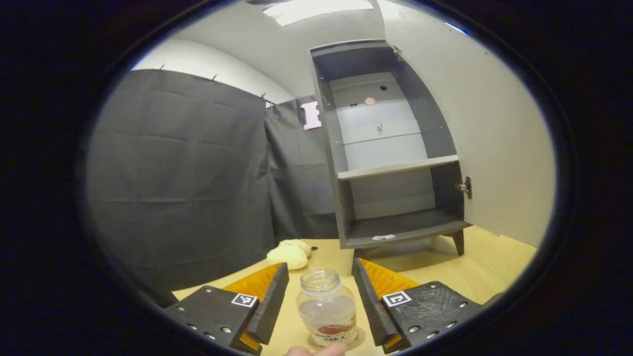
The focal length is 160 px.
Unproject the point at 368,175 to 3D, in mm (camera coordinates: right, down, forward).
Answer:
(147, -15, 432)

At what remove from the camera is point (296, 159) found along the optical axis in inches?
44.03

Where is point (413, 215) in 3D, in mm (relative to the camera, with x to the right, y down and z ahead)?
(380, 155, 523)

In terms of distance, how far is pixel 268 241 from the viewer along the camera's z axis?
995mm

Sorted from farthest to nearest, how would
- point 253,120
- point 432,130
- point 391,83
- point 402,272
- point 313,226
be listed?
point 253,120, point 313,226, point 391,83, point 432,130, point 402,272

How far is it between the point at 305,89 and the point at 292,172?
2712 millimetres

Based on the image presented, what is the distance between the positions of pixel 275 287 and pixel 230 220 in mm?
922

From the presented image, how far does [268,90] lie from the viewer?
6.744 feet

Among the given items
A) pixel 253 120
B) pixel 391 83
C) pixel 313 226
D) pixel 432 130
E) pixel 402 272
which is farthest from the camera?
pixel 253 120

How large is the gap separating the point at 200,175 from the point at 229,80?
1493 mm

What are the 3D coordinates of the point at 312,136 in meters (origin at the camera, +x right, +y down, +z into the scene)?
(-0.030, -0.382, 1.155)

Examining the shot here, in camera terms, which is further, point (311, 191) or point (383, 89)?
point (311, 191)

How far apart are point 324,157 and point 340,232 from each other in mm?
756

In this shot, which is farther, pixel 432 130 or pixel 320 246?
pixel 320 246

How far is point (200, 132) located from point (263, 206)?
0.732m

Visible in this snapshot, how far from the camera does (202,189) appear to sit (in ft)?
2.436

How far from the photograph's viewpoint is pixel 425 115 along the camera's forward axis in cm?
45.9

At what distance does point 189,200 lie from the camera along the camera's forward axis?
2.157 ft

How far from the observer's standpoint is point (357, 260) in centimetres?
12.9

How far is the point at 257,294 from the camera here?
0.245ft

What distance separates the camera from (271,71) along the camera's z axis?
6.682 ft

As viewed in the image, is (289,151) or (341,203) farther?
(289,151)

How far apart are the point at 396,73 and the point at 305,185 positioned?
0.957m
